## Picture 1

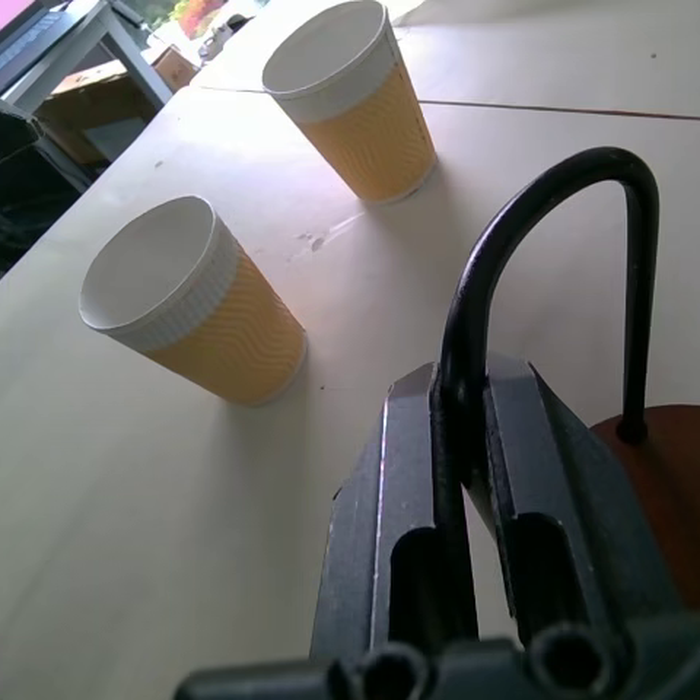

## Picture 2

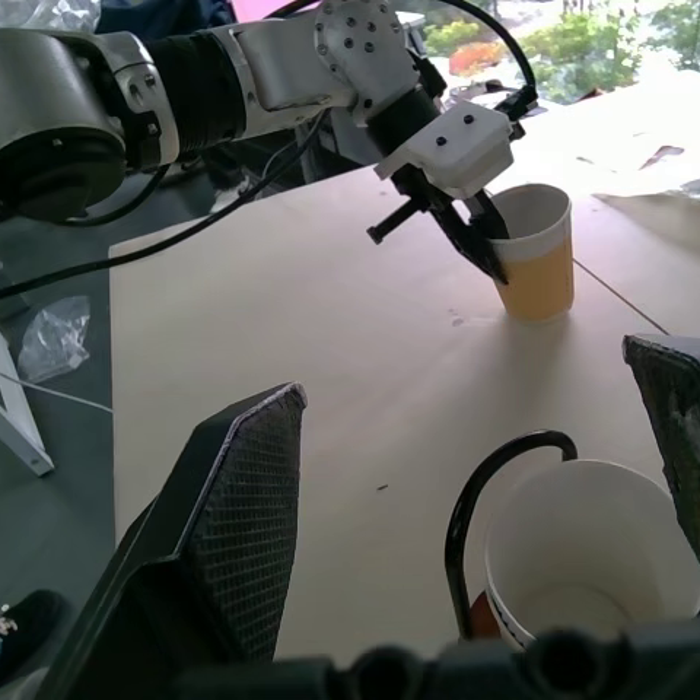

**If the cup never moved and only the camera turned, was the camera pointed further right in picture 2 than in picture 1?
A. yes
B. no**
B. no

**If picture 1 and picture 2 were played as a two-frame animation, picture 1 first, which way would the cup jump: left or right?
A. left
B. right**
B. right

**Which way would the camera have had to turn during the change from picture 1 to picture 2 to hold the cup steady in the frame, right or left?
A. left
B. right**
B. right

